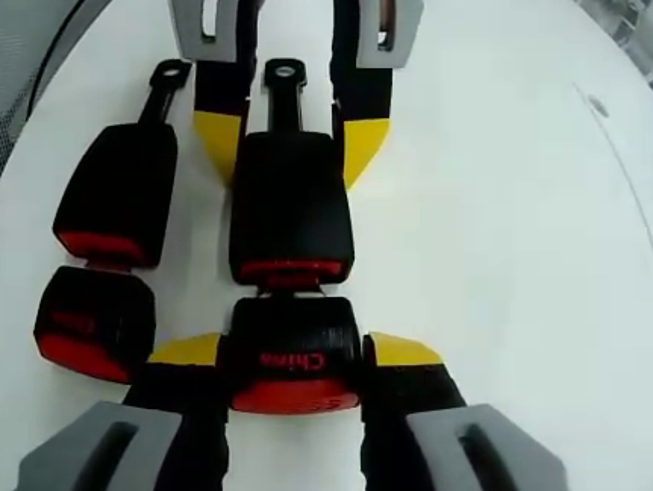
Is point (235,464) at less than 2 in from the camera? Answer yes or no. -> No
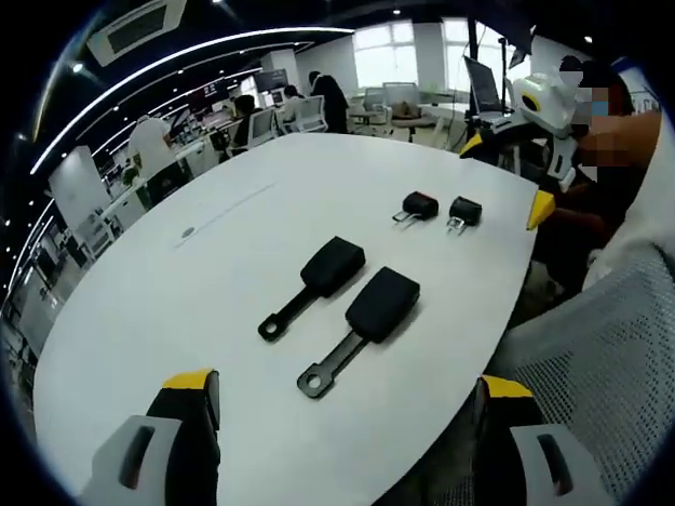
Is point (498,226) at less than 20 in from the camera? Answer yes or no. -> Yes
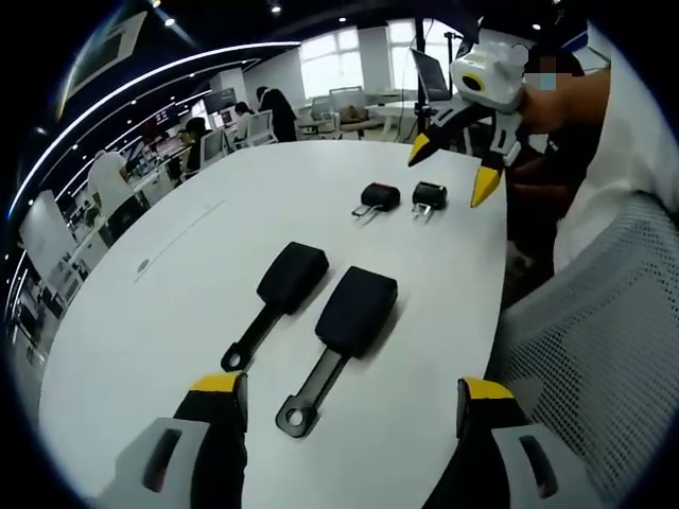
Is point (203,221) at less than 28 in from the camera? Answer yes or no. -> Yes
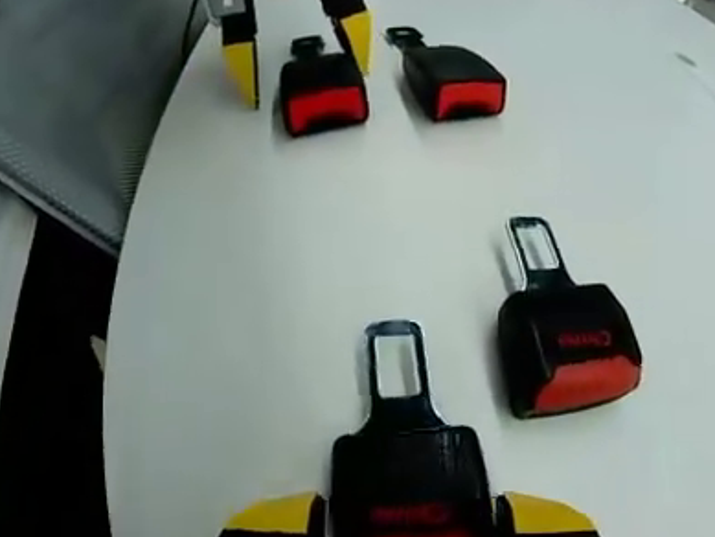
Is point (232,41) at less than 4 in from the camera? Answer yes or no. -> No
